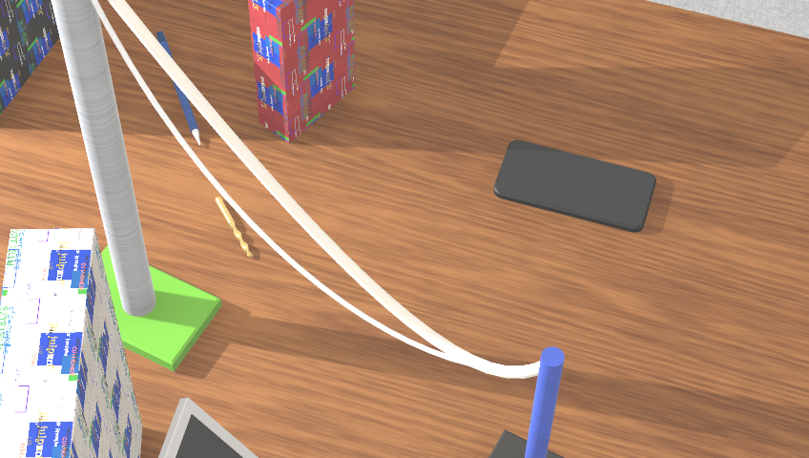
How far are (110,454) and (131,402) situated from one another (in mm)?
112

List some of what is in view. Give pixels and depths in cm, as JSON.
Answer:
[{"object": "phone", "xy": [575, 186], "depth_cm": 145.8}]

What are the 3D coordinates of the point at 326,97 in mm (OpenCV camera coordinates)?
(-73, -124, 1501)

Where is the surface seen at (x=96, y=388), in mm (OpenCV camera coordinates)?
(-210, 109, 1087)

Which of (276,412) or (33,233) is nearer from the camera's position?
(33,233)

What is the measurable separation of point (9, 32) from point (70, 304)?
0.501 metres

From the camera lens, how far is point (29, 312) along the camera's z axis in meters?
1.047

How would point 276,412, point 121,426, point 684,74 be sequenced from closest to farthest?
point 121,426 < point 276,412 < point 684,74

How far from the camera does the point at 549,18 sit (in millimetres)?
1594

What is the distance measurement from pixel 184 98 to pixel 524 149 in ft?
1.071

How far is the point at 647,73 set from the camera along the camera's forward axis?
1.552 meters

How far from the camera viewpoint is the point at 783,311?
139.0 centimetres

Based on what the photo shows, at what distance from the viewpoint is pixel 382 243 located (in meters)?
1.427

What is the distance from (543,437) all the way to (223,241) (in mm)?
388

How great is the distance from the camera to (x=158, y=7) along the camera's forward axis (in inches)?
62.79

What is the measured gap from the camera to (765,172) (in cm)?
148.2

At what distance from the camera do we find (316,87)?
1.473m

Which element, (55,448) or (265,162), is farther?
(265,162)
